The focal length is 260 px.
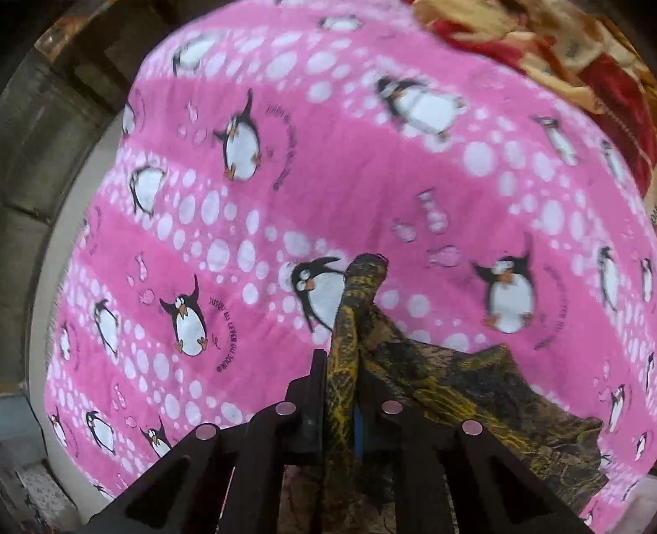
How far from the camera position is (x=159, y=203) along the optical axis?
0.176 m

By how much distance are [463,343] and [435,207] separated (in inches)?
3.14

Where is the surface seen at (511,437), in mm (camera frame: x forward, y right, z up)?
(104, 116, -103)

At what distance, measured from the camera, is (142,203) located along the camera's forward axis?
179mm

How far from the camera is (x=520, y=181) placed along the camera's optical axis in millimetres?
109

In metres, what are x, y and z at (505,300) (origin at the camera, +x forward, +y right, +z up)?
(0.122, 0.102, -0.017)

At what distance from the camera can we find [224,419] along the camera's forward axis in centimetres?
15.7

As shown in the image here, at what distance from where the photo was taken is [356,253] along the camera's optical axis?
14.8 cm

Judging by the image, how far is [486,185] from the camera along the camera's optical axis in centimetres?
11.4

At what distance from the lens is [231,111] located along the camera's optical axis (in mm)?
148

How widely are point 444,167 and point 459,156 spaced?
0.013 m

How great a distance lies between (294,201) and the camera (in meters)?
0.150

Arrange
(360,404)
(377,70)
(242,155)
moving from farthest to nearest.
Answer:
1. (242,155)
2. (377,70)
3. (360,404)

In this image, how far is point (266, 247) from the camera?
16.3 cm

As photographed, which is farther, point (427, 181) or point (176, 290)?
point (176, 290)

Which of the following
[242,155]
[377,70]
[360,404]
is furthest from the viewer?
[242,155]

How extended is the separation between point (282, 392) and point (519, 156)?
0.211m

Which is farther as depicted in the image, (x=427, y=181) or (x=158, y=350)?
(x=158, y=350)

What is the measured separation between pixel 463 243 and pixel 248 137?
0.479 feet

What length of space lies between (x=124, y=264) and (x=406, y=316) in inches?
9.12

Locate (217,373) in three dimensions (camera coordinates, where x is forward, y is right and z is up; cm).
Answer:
(16.3, -8.1, -7.5)

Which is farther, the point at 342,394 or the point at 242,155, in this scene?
the point at 242,155

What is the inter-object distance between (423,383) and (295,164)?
0.466 ft
